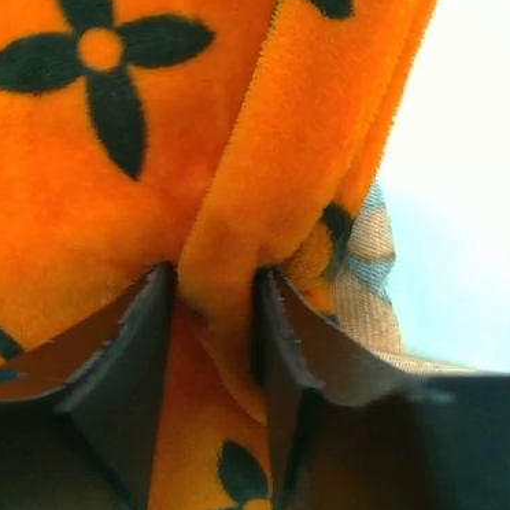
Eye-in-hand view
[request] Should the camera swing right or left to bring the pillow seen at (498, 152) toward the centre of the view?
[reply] right
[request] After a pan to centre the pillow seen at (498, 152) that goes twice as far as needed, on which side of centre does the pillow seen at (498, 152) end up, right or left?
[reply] left
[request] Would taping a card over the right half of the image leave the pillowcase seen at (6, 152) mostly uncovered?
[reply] yes
